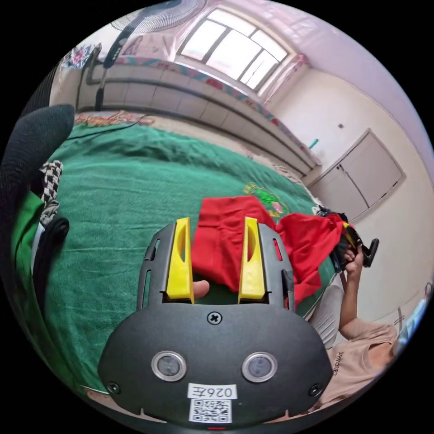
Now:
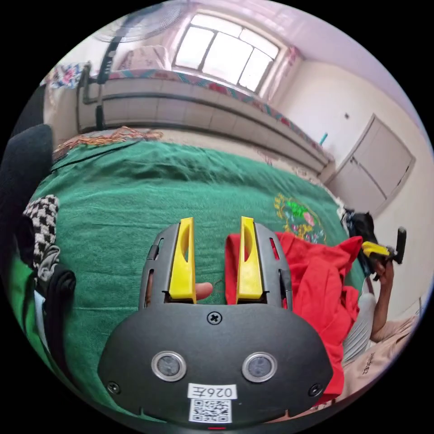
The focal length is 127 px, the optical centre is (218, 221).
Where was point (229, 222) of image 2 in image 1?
[197, 196]
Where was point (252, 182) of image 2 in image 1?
[227, 169]
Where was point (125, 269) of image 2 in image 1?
[110, 219]
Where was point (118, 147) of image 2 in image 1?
[114, 128]
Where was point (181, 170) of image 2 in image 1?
[165, 153]
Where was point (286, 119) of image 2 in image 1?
[277, 120]
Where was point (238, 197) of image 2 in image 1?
[210, 179]
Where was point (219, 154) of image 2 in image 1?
[201, 143]
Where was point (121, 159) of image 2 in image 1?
[116, 139]
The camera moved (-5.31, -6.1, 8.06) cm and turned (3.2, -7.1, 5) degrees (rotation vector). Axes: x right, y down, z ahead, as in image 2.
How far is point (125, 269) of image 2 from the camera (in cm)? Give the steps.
Same point in image 1: (110, 219)
Lens distortion: too large to triangulate
Depth ≈ 19.8 cm
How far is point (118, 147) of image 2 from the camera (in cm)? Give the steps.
Same point in image 1: (114, 128)
Lens distortion: too large to triangulate
Depth ≈ 37.2 cm
